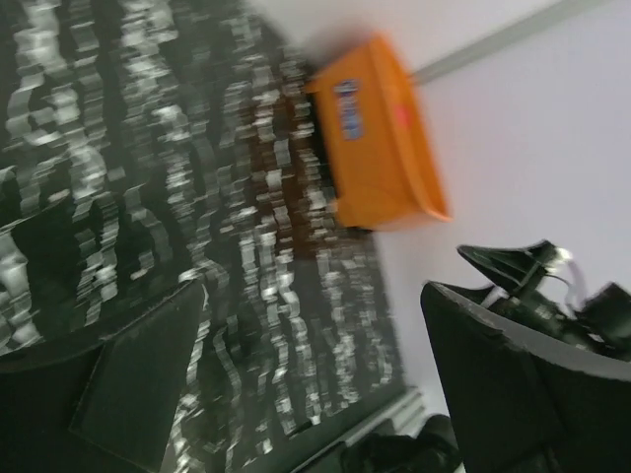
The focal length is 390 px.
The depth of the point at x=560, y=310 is 461 mm.
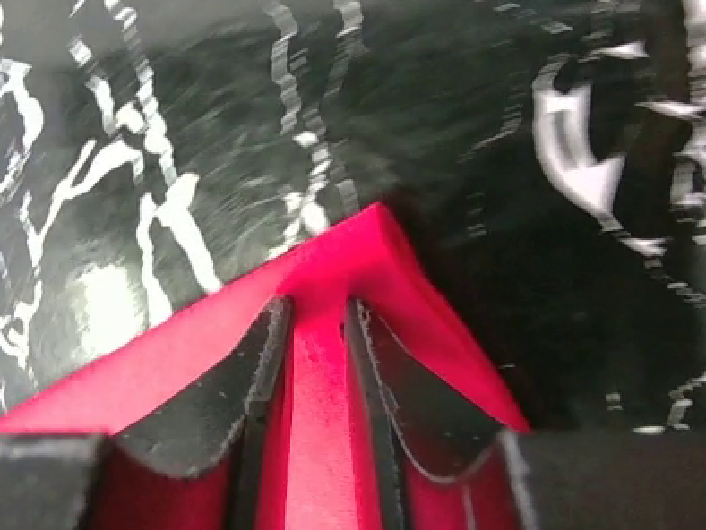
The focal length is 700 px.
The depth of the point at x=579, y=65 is 130 mm.
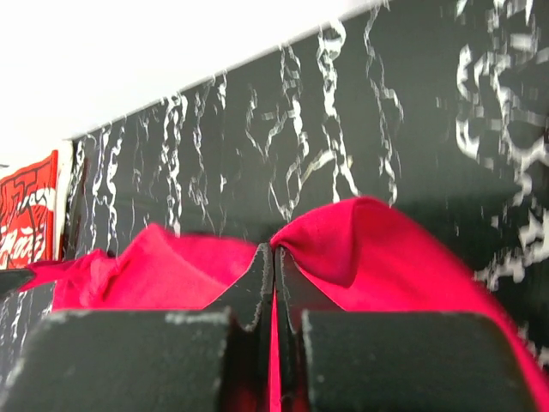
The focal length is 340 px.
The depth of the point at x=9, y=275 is 402 mm.
